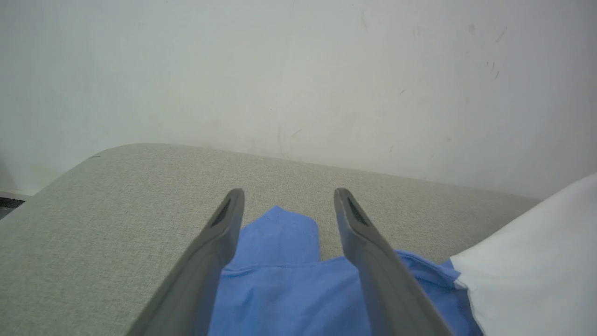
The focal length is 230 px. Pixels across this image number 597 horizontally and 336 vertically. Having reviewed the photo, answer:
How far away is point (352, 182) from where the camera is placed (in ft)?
1.188

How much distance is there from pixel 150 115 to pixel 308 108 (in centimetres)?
34.9

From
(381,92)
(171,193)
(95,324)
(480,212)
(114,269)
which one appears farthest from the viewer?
(381,92)

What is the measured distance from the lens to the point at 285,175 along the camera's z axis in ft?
1.146

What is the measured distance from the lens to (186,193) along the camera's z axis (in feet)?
0.905

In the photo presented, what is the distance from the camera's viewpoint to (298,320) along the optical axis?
0.491ft

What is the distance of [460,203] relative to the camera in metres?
0.356

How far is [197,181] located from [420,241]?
280 mm

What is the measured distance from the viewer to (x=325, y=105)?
49.3cm

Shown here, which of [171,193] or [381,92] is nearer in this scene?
[171,193]

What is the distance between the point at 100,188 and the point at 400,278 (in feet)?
1.110

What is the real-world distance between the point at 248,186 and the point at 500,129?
58.7cm

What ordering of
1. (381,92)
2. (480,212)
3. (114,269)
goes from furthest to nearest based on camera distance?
(381,92), (480,212), (114,269)

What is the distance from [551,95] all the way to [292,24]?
1.902 ft

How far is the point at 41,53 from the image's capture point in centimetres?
43.4

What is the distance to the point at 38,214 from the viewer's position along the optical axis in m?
0.228

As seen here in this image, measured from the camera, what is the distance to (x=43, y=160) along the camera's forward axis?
22.52 inches

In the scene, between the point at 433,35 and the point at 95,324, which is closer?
the point at 95,324

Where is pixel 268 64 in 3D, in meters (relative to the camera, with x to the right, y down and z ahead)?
(-0.054, -0.193, 0.451)

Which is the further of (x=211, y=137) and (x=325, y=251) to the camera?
(x=211, y=137)

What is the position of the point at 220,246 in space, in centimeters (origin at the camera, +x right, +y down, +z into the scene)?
(-2.6, 2.8, 7.8)

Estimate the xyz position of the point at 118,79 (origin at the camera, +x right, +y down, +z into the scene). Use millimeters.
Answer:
(-367, -173, 465)

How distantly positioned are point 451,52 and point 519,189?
0.463 m
